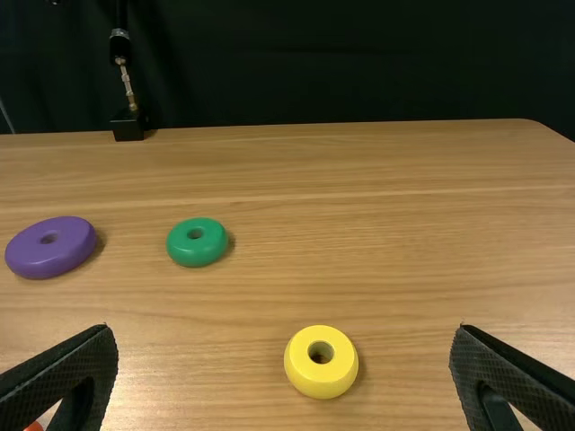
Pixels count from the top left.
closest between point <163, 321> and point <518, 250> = point <163, 321>
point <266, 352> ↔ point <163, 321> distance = 0.087m
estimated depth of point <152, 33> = 0.632m
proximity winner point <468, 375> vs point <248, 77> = point <468, 375>
